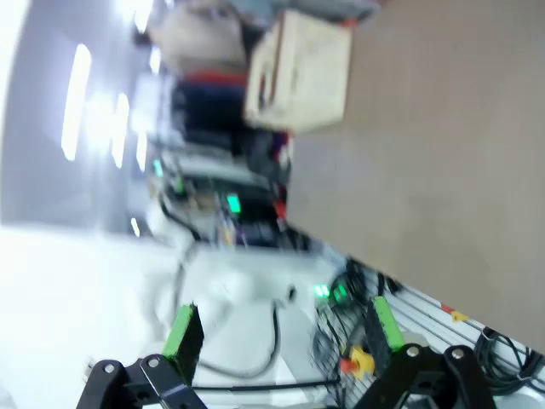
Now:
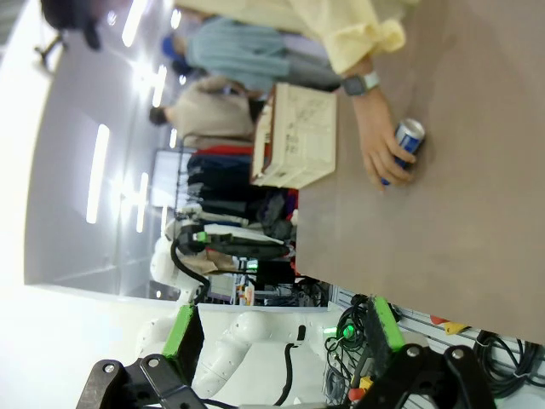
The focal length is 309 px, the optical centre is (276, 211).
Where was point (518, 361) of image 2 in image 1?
[522, 362]
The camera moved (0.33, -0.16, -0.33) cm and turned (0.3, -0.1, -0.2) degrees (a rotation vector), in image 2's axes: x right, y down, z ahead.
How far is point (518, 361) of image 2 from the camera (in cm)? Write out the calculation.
In image 1: (522, 362)
Lens distortion: too large to triangulate
Estimated depth ≈ 30.6 cm
